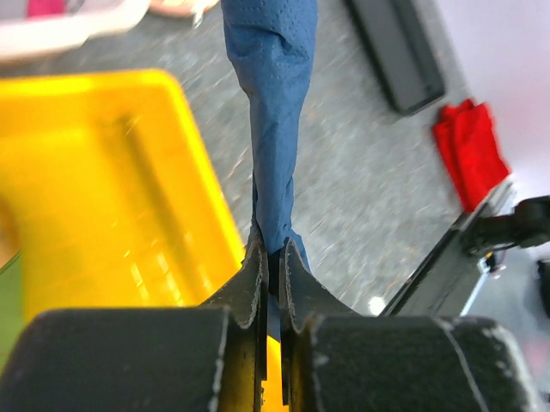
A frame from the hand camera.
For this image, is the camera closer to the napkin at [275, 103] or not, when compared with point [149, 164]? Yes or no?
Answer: yes
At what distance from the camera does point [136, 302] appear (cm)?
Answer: 28.7 cm from the camera.
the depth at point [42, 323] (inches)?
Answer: Roughly 1.4 in.
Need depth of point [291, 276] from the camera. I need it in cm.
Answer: 10.1 cm.
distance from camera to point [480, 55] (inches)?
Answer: Depth: 33.4 in.
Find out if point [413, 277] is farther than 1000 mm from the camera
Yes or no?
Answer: no
